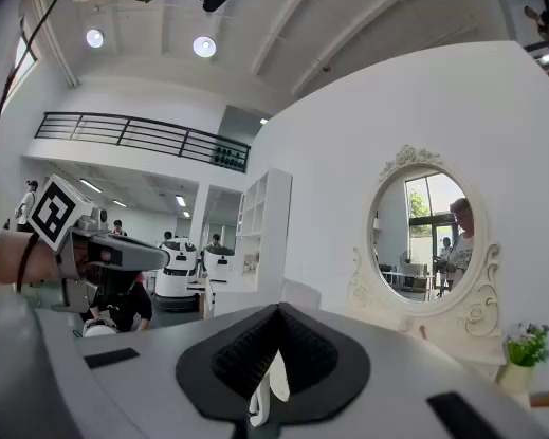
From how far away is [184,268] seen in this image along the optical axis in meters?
2.181

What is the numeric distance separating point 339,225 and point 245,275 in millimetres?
1365

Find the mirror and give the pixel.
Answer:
(426, 235)

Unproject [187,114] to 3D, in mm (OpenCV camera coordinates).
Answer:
(-2349, -2846, 3624)

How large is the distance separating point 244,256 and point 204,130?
145.91 inches

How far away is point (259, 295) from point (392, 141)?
1.432m

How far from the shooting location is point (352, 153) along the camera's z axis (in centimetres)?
91.5

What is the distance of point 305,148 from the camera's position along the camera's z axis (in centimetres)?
148.5

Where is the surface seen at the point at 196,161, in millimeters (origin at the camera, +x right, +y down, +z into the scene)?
(-1760, -1316, 3310)

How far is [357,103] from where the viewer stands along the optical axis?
0.922 meters

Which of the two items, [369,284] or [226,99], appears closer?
[369,284]

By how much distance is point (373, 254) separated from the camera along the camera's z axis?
69.8cm

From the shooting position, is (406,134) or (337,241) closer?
(406,134)

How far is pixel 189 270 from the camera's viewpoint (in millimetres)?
2217

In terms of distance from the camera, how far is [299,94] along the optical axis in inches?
174.06

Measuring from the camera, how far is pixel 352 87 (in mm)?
981

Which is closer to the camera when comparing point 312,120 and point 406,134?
point 406,134

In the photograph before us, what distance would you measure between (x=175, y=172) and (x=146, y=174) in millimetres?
644
